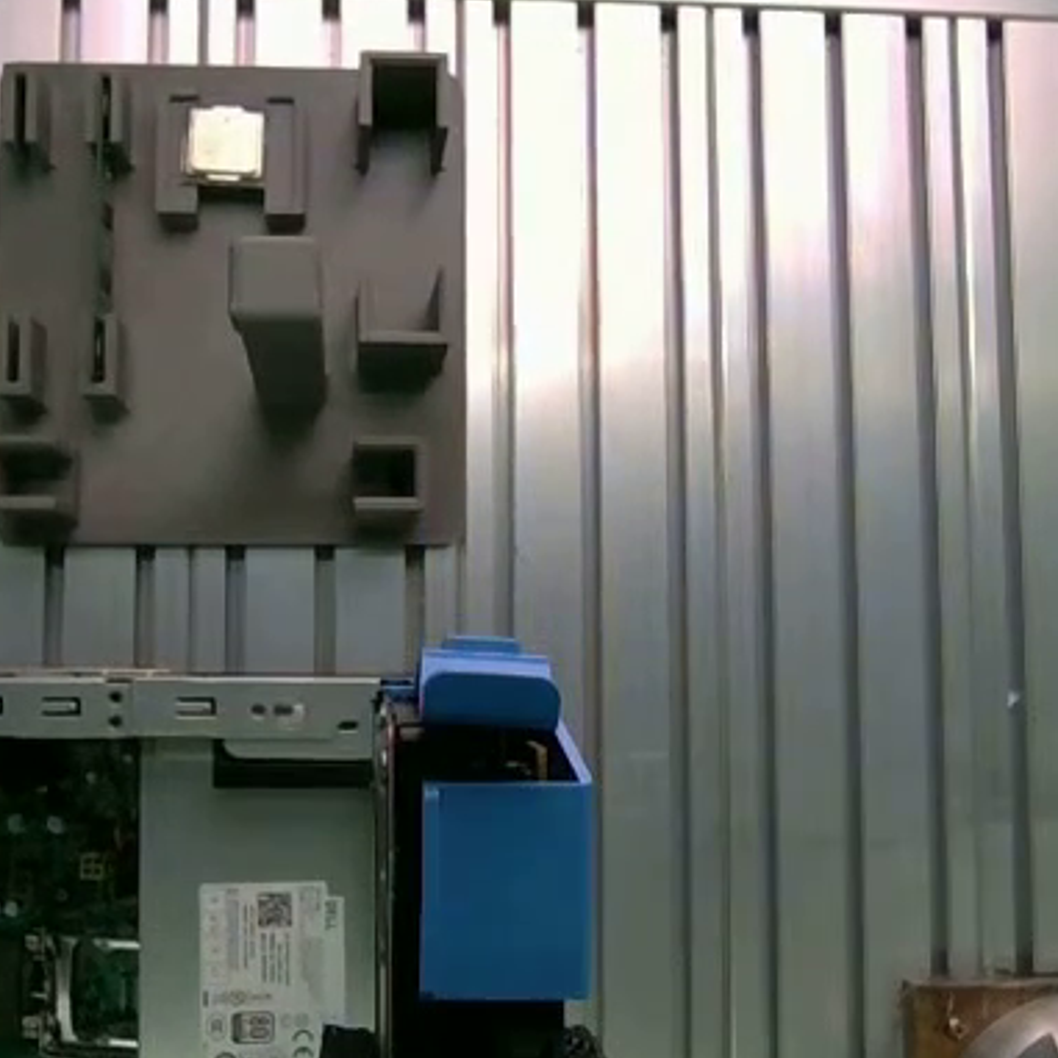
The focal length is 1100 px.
**Question:** Which side of the moulded grey plastic fixture plate at (184, 467) would you tap to send it toward the middle of the picture, left or right?
**Answer:** left

**Question:** If the square metal-capped processor chip at (226, 134) were shoved to the right across the picture, would it head toward the edge or the middle?
**Answer:** the middle

